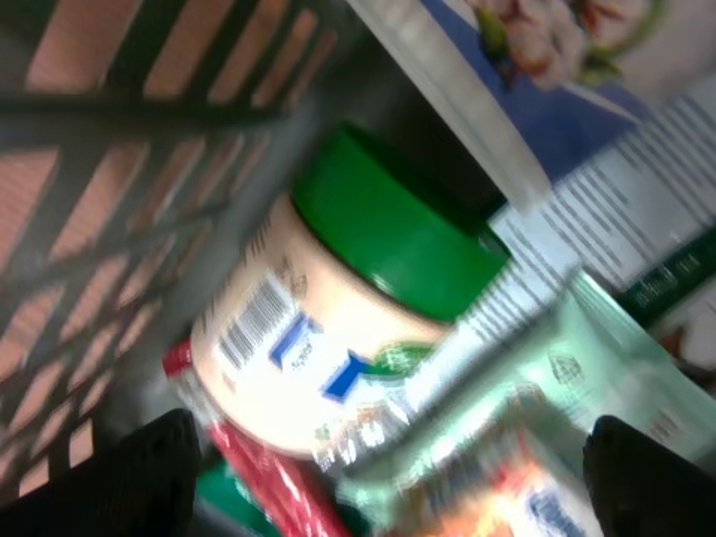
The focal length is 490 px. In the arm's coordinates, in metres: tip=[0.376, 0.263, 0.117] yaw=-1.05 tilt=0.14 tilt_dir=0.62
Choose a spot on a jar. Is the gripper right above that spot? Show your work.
Jar: pixel (368, 267)
Where the gripper would land: (385, 361)
Gap right in the picture ≈ -0.004 m
Gap up in the picture ≈ 0.027 m
Picture right, in the arm's axes = (cos(yaw), sin(yaw)) = (cos(-1.05), sin(-1.05)) = (0.498, -0.867)
Picture up, in the arm's axes = (-sin(yaw), cos(yaw)) = (0.867, 0.498)
Move = gap right * picture right + gap up * picture up = -0.004 * (0.498, -0.867) + 0.027 * (0.867, 0.498) = (0.021, 0.017) m
Goal = tip + move = (0.376, 0.263) + (0.021, 0.017) = (0.397, 0.280) m
Length of the move = sqrt(0.021^2 + 0.017^2) = 0.027 m
Lined up (within 0.02 m)? 0.027 >= 0.02, so no
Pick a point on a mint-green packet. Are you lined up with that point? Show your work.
Mint-green packet: pixel (586, 370)
Where the gripper would land: (385, 361)
Gap right in the picture ≈ 0.070 m
Gap up in the picture ≈ -0.024 m
Picture right, in the arm's axes = (cos(yaw), sin(yaw)) = (cos(-1.05), sin(-1.05)) = (0.498, -0.867)
Picture up, in the arm's axes = (-sin(yaw), cos(yaw)) = (0.867, 0.498)
Move = gap right * picture right + gap up * picture up = 0.070 * (0.498, -0.867) + (-0.024) * (0.867, 0.498) = (0.014, -0.073) m
Goal = tip + move = (0.376, 0.263) + (0.014, -0.073) = (0.390, 0.190) m
Length of the move = sqrt(0.014^2 + (-0.073)^2) = 0.074 m
Lined up (within 0.02 m)? 0.074 >= 0.02, so no
